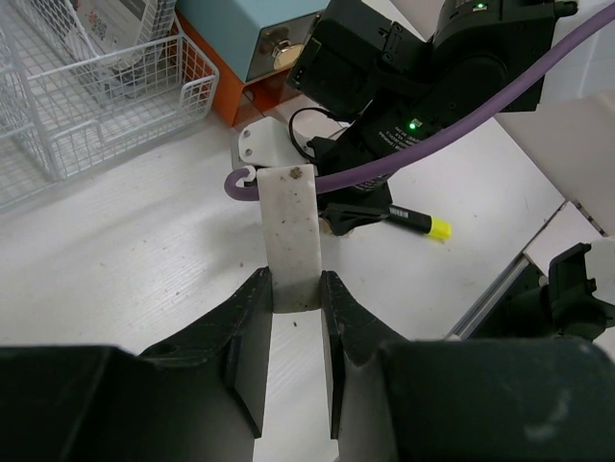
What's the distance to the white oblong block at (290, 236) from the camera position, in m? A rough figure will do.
about 0.14m

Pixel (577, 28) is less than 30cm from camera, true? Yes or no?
yes

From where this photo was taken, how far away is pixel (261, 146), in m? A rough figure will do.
about 0.31m

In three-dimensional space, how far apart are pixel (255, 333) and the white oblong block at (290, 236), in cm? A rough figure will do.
about 4cm

